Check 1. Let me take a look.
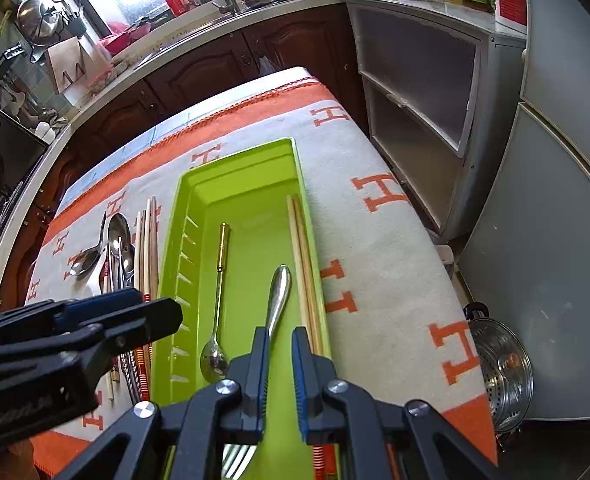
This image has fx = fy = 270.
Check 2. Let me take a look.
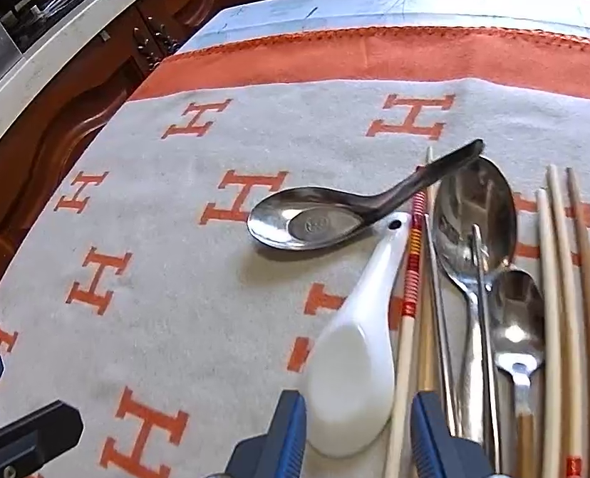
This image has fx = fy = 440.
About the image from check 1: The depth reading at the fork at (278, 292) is 19.4 cm.
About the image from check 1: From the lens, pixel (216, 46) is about 68.7 cm away.
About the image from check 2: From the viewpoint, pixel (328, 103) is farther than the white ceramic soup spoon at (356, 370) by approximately 13.4 cm.
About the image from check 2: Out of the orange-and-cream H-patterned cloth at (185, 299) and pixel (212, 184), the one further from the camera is pixel (212, 184).
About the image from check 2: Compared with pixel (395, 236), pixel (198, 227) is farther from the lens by 5.5 cm.
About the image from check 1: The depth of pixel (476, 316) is 54.0 cm.
